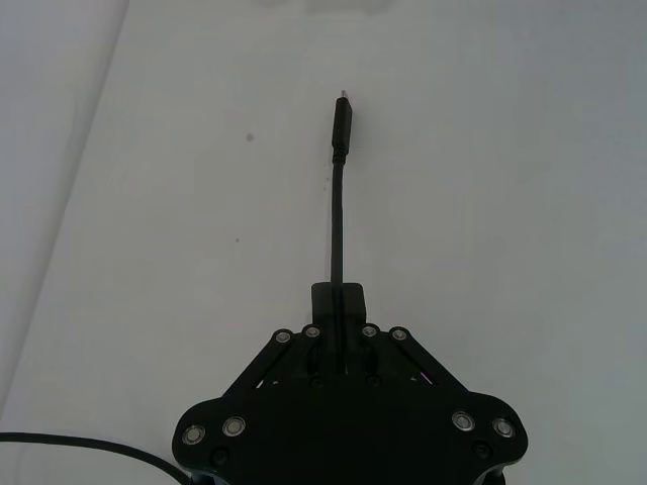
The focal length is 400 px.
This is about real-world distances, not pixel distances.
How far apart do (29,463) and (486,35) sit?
340 millimetres

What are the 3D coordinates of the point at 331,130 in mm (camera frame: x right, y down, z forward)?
(5, -61, 215)

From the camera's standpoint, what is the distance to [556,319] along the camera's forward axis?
0.159m

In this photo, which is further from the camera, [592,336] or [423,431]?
[592,336]

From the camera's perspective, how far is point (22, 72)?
1.010 feet

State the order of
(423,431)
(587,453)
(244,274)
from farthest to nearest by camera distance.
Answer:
(244,274), (587,453), (423,431)

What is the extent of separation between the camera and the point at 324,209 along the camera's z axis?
0.205 metres

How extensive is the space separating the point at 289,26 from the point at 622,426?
0.258m

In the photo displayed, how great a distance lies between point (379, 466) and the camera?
92 millimetres

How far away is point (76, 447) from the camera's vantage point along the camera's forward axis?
0.217 meters

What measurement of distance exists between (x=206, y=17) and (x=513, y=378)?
0.281 metres

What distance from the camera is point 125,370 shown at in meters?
0.220

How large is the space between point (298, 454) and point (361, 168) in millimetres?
143

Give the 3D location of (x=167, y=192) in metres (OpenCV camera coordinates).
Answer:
(-0.095, -0.032, 0.243)

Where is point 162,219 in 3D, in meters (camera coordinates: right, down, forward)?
(-0.097, -0.015, 0.239)

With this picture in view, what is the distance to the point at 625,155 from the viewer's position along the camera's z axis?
0.166 m

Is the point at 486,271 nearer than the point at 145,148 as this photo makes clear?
Yes

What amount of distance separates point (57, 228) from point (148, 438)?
158mm

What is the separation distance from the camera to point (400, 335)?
0.484ft

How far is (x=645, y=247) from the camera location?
0.509ft

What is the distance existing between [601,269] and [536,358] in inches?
1.74

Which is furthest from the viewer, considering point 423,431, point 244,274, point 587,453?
point 244,274

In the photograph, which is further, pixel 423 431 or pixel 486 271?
pixel 486 271
